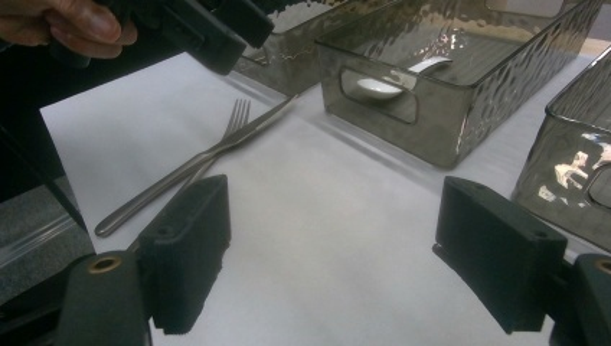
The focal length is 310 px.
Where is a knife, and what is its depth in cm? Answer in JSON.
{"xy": [260, 124], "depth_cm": 32.1}
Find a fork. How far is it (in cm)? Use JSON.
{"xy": [133, 206], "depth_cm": 26.9}
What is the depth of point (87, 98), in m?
0.443
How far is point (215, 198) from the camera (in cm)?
8.8
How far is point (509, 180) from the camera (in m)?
0.236
